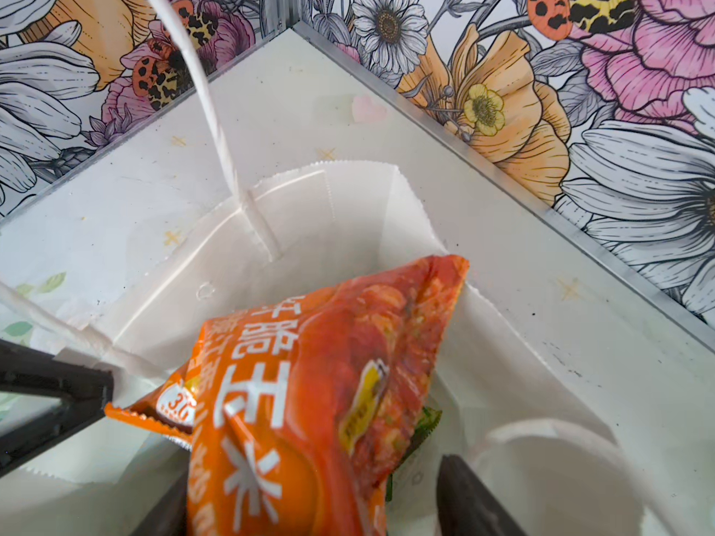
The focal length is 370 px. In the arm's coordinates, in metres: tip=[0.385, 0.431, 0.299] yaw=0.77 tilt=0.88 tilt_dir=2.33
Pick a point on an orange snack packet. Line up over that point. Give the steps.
Orange snack packet: at (290, 403)
Going straight down, the gripper lands at: (321, 478)
Error right in the image ≈ -0.007 m
Error up in the image ≈ 0.015 m
Image right, in the arm's axes = (cos(yaw), sin(yaw)) = (cos(0.77), sin(0.77)) = (0.718, 0.696)
Image up, in the arm's axes = (-sin(yaw), cos(yaw)) = (-0.696, 0.718)
Move = error right × image right + error up × image up = -0.007 × (0.718, 0.696) + 0.015 × (-0.696, 0.718) = (-0.015, 0.006) m
New position = tip + move = (0.385, 0.431) + (-0.015, 0.006) = (0.370, 0.437) m
Distance to move = √((-0.015)² + 0.006²) = 0.016 m
Already lined up (within 0.02 m)? 0.016 < 0.02, so yes
